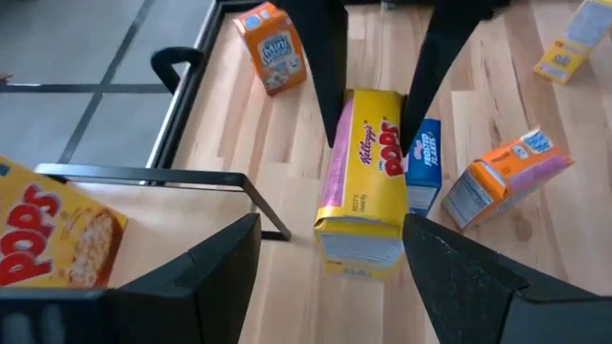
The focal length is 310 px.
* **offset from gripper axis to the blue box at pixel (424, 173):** 9 centimetres to the right and 4 centimetres down
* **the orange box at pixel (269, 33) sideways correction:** 6 centimetres to the left
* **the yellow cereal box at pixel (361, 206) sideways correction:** 1 centimetre to the right
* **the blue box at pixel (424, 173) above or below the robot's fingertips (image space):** above
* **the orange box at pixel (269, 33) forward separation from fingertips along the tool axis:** 36 centimetres
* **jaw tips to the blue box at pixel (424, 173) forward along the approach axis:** 16 centimetres
